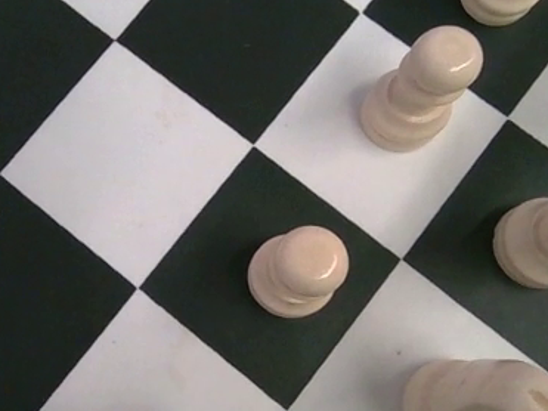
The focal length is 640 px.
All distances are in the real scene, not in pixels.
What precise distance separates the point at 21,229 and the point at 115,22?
48 millimetres

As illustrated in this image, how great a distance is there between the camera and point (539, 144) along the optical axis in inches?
5.53

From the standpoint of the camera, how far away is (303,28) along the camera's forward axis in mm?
141

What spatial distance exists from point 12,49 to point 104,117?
0.025 meters

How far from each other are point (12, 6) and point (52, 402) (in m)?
0.084

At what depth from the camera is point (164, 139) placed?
0.430 ft

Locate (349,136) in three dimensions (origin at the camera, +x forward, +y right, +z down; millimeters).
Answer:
(136, 15, -14)

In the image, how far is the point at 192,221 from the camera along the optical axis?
128 millimetres

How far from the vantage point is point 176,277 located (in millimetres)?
124

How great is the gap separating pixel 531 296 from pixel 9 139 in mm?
109

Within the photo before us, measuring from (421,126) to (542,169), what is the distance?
0.029 m

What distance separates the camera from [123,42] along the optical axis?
135mm

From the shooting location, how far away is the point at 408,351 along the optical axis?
0.416 feet

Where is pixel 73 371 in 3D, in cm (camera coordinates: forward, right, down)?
(11.7, -3.9, 3.2)

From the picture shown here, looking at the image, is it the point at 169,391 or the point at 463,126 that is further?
the point at 463,126

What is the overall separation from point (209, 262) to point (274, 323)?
0.057 feet

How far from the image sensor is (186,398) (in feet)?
0.390

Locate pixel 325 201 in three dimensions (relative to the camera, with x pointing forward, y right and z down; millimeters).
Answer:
(132, 10, -1)

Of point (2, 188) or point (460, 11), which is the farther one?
point (460, 11)

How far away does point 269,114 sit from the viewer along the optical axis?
5.31 inches
